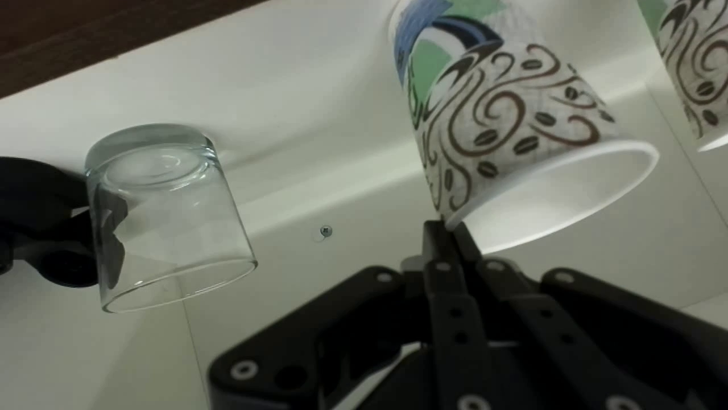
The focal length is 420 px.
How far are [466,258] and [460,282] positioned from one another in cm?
2.0

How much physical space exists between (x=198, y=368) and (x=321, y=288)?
0.15m

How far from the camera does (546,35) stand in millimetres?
283

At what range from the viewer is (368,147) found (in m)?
0.37

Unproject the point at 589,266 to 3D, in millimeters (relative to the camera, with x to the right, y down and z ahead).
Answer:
(230, 62, 431)

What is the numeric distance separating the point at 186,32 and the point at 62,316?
236 mm

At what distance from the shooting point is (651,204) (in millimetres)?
440

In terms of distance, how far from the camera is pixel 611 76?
0.42m

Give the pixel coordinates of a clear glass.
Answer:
(170, 222)

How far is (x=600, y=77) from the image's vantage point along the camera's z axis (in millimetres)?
404

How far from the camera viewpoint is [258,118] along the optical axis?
0.831ft

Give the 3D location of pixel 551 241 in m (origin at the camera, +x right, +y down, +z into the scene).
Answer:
(0.195, 0.037, 0.440)

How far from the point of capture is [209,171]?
0.806 ft

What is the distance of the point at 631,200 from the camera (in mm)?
443

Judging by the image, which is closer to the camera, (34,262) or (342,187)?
(34,262)

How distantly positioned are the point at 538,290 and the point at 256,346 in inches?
3.08

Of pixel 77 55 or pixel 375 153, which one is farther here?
pixel 375 153

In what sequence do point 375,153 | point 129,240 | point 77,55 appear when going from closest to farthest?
point 77,55
point 129,240
point 375,153

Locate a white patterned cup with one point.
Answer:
[500, 114]
